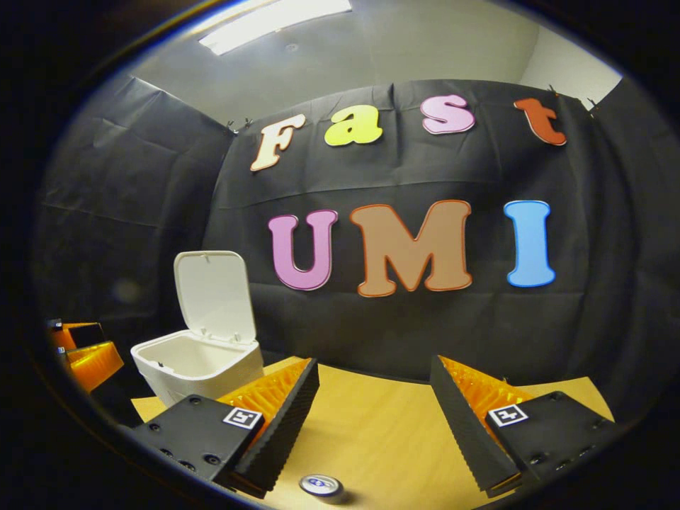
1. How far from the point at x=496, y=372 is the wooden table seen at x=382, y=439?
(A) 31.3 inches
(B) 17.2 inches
(B) 17.2 inches
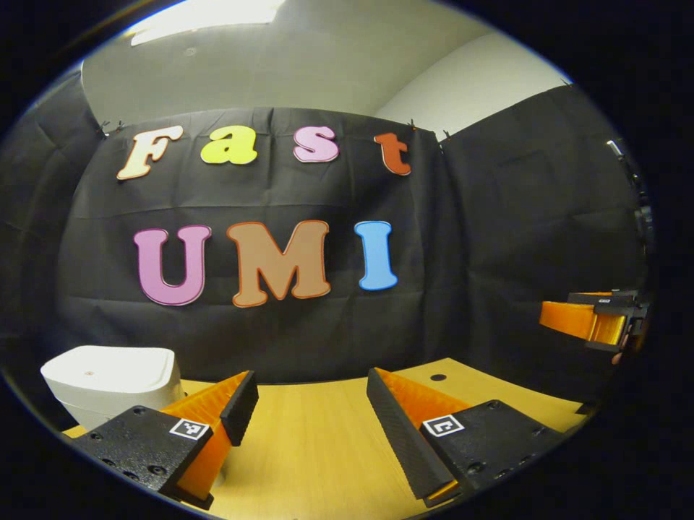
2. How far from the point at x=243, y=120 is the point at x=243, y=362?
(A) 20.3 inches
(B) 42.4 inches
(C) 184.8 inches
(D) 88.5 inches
(B) 42.4 inches
